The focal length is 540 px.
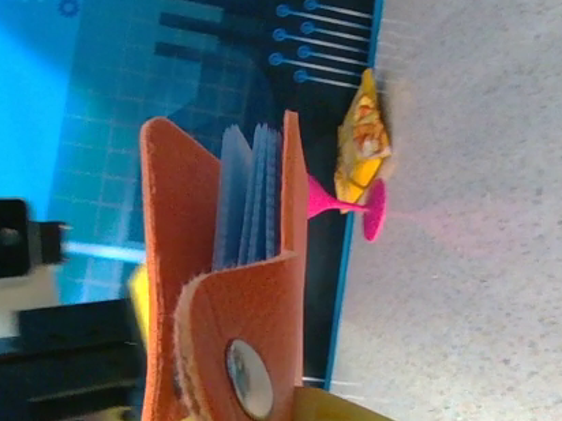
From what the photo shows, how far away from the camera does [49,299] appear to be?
261 millimetres

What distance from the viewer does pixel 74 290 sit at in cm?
71.7

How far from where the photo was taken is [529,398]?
297 mm

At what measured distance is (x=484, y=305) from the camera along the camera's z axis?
0.359 meters

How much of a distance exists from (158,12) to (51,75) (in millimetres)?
172

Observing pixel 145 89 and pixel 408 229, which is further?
pixel 145 89

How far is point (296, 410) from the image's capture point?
0.262ft

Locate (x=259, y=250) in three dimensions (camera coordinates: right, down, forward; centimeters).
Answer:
(-0.4, 0.8, 10.4)

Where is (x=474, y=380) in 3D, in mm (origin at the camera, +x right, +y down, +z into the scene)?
(130, 115, 357)

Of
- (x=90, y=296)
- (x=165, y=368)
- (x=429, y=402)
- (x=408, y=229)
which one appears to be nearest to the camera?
(x=165, y=368)

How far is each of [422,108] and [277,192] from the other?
45.6 cm

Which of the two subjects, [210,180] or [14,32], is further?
[14,32]

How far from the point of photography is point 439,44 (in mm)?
509

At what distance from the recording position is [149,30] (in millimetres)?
750

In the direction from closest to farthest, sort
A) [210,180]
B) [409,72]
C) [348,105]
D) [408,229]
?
[210,180] → [408,229] → [409,72] → [348,105]

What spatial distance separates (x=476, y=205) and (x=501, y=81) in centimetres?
9.1

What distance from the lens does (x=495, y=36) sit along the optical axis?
1.327 ft

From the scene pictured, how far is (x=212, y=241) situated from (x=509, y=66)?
336mm

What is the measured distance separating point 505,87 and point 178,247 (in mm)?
341

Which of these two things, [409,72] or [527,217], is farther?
[409,72]

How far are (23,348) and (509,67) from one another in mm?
350

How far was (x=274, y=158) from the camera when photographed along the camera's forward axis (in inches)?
4.42

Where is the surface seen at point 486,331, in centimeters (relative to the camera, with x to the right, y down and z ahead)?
(13.6, 8.0, 35.1)
